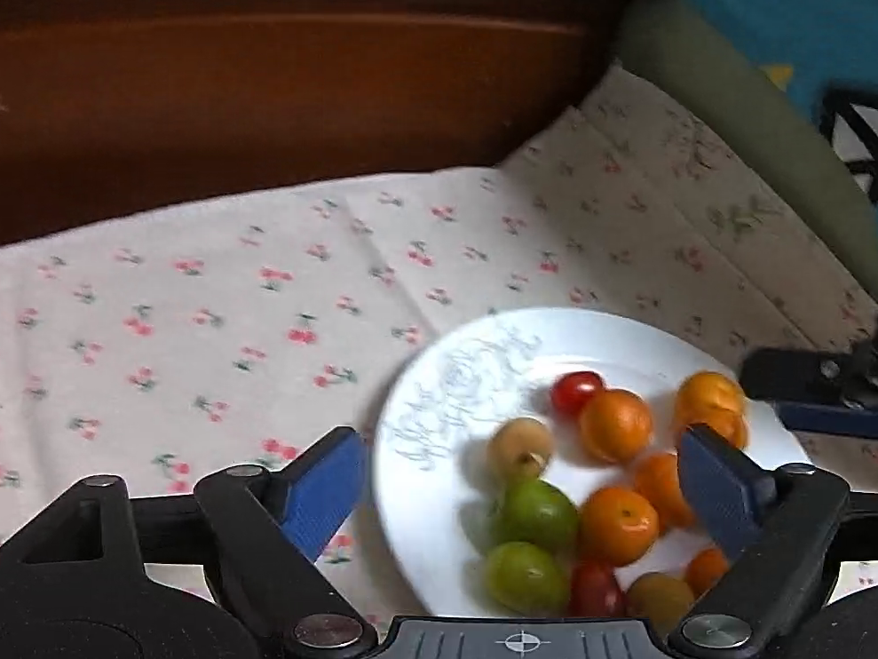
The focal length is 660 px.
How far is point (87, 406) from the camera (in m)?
0.221
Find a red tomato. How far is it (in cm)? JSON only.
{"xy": [577, 391], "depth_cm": 28.5}
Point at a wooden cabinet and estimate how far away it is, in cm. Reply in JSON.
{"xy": [240, 65], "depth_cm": 31.3}
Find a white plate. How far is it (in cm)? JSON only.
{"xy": [435, 553], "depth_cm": 21.6}
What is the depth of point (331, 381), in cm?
27.4
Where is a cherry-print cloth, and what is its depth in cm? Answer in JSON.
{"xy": [124, 322], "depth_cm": 25.6}
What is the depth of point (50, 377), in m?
0.223
